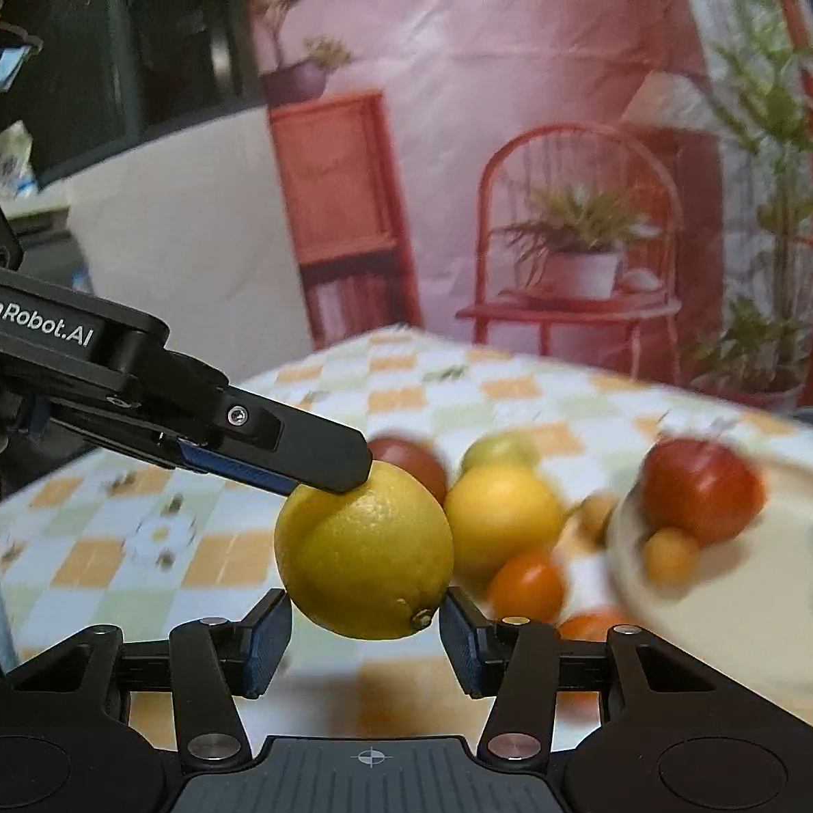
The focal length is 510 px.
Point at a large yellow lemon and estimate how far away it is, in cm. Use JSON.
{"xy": [363, 559], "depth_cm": 13.0}
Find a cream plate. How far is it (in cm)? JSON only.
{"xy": [758, 612], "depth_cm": 18.9}
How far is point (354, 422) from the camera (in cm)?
45.3
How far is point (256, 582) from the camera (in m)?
0.28
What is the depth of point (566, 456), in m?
0.35
